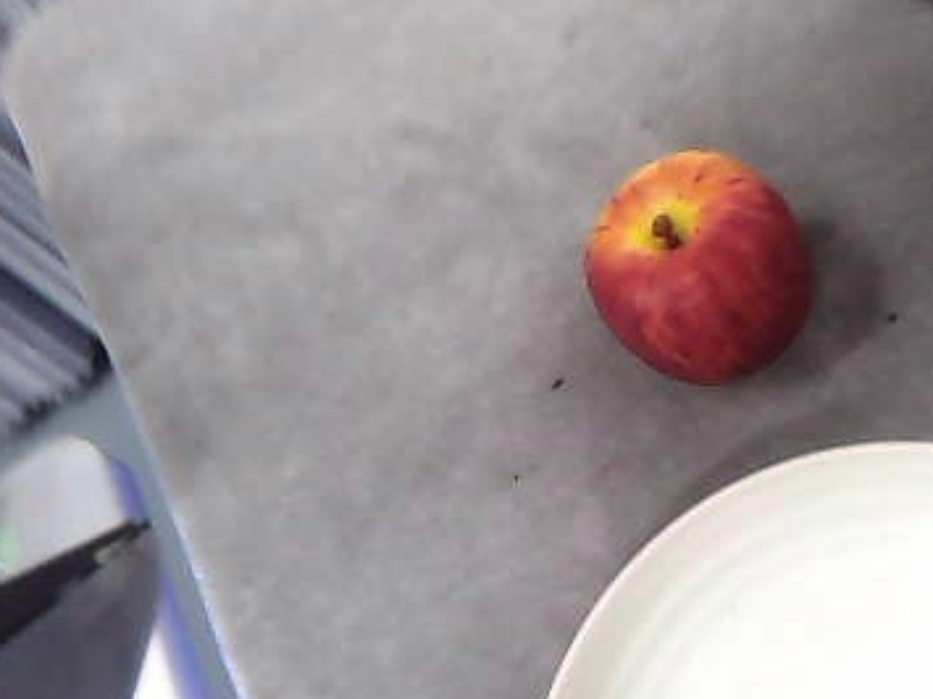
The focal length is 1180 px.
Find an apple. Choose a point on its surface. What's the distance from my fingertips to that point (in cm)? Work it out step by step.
Where the fingertips would meet: pixel (593, 553), depth ≈ 13.4 cm
Apple: pixel (697, 264), depth ≈ 35.9 cm
Ahead = object depth − fingertip depth = 35.9 − 13.4 = 22.5 cm
Right of the fingertips ≈ 3.2 cm
Down from the fingertips ≈ -4.4 cm
Distance = √(ahead² + right² + down²) = √(22.5² + 3.2² + (-4.4)²) = 23.1 cm
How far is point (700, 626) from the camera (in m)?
0.354
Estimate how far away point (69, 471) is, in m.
0.498
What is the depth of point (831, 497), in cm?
35.0
